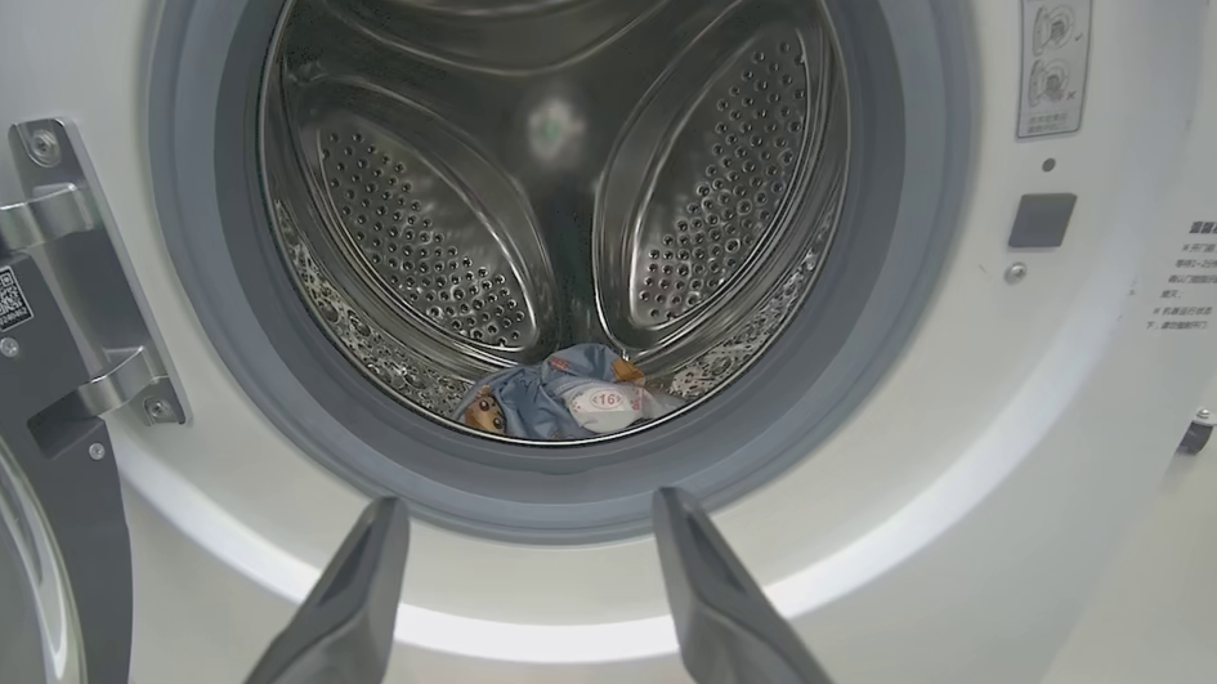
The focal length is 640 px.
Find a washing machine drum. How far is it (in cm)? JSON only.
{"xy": [520, 151], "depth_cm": 56.3}
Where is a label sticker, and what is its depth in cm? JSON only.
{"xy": [1052, 74], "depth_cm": 22.3}
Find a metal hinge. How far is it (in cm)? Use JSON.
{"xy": [57, 228], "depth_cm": 24.1}
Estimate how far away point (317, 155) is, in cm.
56.1
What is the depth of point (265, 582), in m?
0.345
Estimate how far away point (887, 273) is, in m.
0.275
